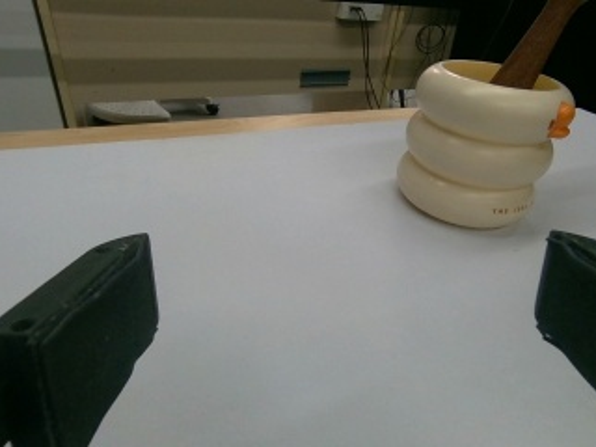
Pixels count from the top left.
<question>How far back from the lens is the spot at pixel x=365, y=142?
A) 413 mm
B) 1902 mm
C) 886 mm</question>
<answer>A</answer>
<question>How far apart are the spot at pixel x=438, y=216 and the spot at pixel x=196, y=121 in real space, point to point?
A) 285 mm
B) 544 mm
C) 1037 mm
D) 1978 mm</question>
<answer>A</answer>
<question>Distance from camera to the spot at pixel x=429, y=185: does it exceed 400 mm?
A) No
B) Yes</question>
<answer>A</answer>
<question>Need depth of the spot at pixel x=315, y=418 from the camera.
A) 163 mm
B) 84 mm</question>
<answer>A</answer>
